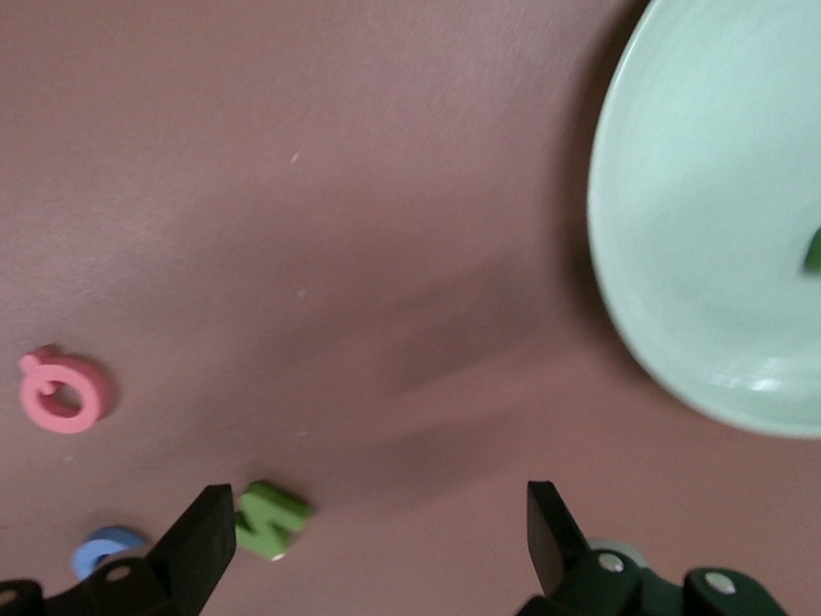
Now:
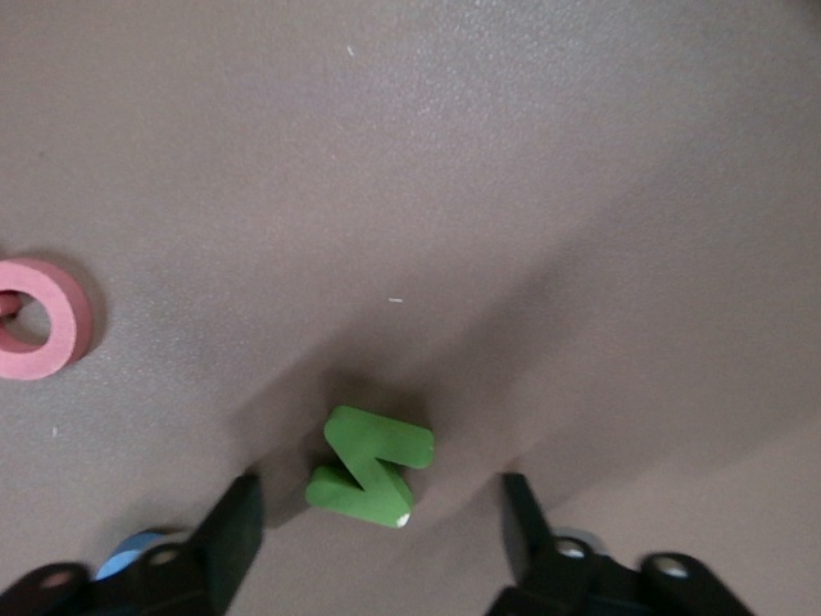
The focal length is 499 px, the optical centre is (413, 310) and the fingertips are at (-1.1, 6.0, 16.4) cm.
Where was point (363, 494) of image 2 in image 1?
[257, 539]
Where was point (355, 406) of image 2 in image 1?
[266, 483]
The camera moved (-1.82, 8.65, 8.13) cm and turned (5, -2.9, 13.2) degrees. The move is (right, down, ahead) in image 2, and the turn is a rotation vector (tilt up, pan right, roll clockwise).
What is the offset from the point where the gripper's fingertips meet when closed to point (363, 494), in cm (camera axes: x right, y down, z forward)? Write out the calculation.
In image 1: (257, 539)
Lens distortion: small
Corrected for the turn = (257, 539) rotated by (-5, 2.9, -13.2) degrees = (340, 619)
Disparity in y = 619 - 494 = 125 px
Pixels from centre = 619 - 310 = 309 px
Depth = (focal length · move down - pixels from centre · move ahead) / disparity = (499 · 8.65 - 309 · 8.13) / 125 = (4316.35 - 2512.17) / 125 = 1804.18 / 125 = 14.4 cm
Right of the camera = (x - centre x) · depth / focal length = (363 - 413) · 14.4 / 499 = -1.4 cm
Down from the camera = (y - centre y) · depth / focal length = (494 - 310) · 14.4 / 499 = 5.3 cm
Offset = (right, down, depth) - fingertips = (-1.4, 5.3, 14.4) - (-1.1, 6.0, 16.4) = (-0.3, -0.7, -2.0) cm
Is that point where the fingertips would close? yes
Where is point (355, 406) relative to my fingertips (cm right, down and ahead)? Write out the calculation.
In image 1: (266, 483)
Lens distortion: small
Corrected for the turn = (266, 483) rotated by (-5, 2.9, -13.2) degrees = (337, 558)
Disparity in y = 558 - 406 = 152 px
Pixels from centre = 558 - 310 = 248 px
Depth = (focal length · move down - pixels from centre · move ahead) / disparity = (499 · 8.65 - 248 · 8.13) / 152 = (4316.35 - 2016.24) / 152 = 2300.11 / 152 = 15.1 cm
Right of the camera = (x - centre x) · depth / focal length = (355 - 413) · 15.1 / 499 = -1.8 cm
Down from the camera = (y - centre y) · depth / focal length = (406 - 310) · 15.1 / 499 = 2.9 cm
Offset = (right, down, depth) - fingertips = (-1.8, 2.9, 15.1) - (-1.1, 6.0, 16.4) = (-0.7, -3.1, -1.3) cm
Is that point where the fingertips would close? no
